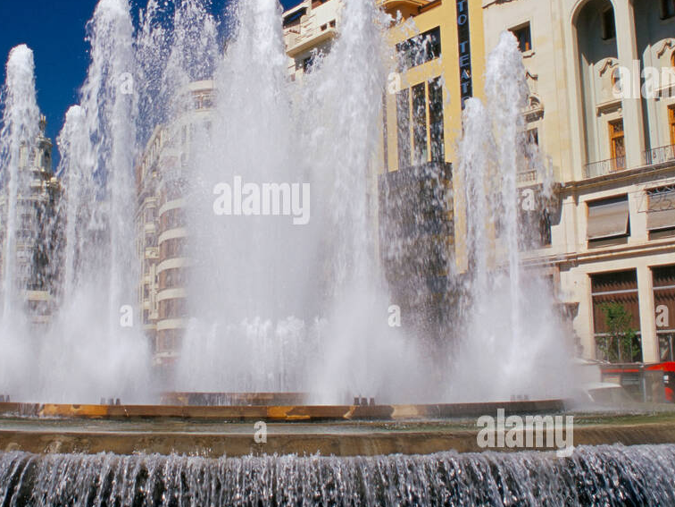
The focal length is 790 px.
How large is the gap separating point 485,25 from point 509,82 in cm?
593

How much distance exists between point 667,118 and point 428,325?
16.5 meters

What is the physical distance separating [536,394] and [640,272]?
68.9 feet

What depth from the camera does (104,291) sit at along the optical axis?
26.6m

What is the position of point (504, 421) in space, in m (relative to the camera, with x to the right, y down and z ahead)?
(2.46, 2.49, 12.06)

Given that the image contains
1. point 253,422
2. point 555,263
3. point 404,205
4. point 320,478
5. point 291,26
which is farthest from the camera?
point 291,26

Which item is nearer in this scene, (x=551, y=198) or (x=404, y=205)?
(x=551, y=198)

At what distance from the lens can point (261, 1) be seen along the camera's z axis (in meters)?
24.5

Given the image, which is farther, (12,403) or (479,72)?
(479,72)

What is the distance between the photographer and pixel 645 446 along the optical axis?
9979 mm

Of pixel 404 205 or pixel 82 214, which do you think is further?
pixel 404 205

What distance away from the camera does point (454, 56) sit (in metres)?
52.3

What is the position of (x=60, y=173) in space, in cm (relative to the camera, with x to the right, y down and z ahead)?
(-1095, -318, 3026)

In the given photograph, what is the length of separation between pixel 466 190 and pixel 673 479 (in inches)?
1320

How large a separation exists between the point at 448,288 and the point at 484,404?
1447 inches

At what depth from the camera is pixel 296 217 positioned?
891 inches

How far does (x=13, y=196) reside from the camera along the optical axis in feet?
91.5

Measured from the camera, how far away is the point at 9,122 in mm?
28036

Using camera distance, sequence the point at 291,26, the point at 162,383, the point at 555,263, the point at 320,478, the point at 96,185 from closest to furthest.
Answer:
the point at 320,478 < the point at 162,383 < the point at 96,185 < the point at 555,263 < the point at 291,26

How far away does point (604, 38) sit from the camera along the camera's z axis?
43961 millimetres

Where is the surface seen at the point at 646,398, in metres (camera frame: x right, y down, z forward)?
(9.55, 4.49, 25.66)

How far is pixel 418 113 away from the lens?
55854 mm

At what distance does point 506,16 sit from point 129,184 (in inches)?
1134
